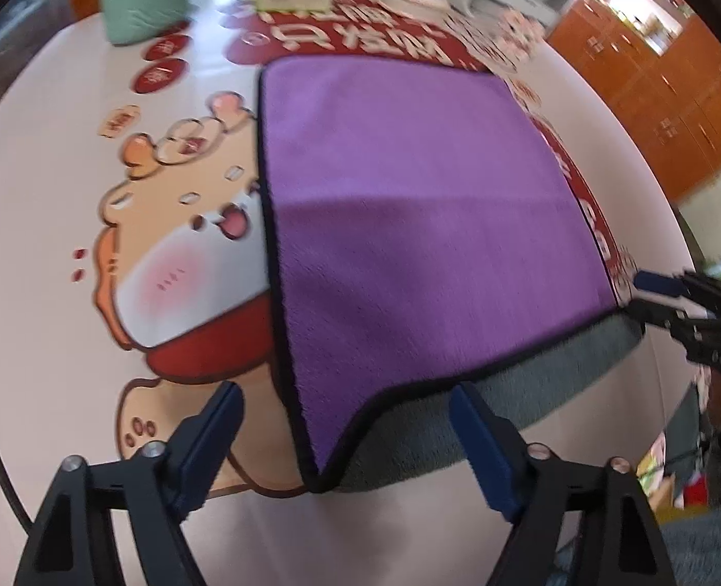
Farther one, the spot at pixel x=291, y=340 or the spot at pixel x=504, y=506?
The spot at pixel x=291, y=340
Which is nearer in depth, the spot at pixel x=509, y=506 or the spot at pixel x=578, y=142?
The spot at pixel x=509, y=506
Tell me the distance from the viewpoint to the spot at pixel x=239, y=339. Round it. Don't use digits.
Fifteen centimetres
Range to the spot at pixel x=227, y=466? Round it. Don't use digits.
Twelve centimetres
